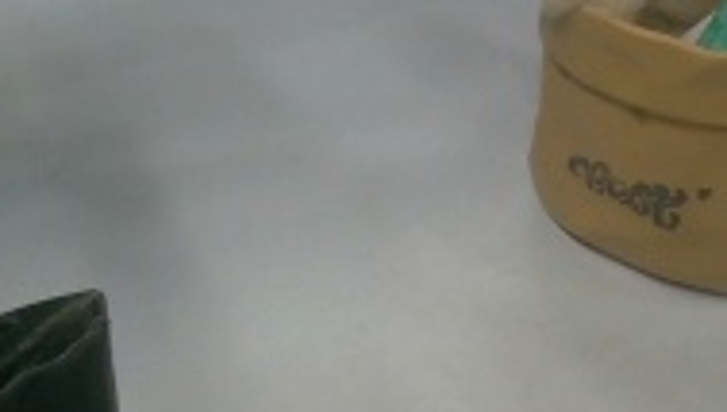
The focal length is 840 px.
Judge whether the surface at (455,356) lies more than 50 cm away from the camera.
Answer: no
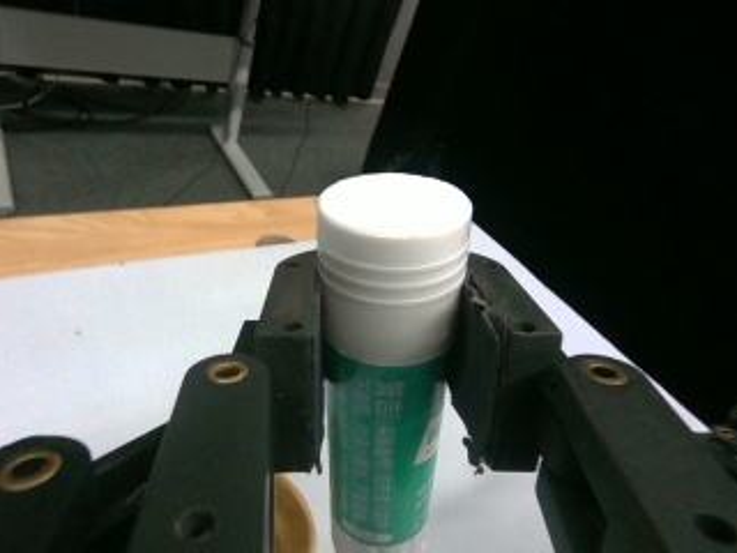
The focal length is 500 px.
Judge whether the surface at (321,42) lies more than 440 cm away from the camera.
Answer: no
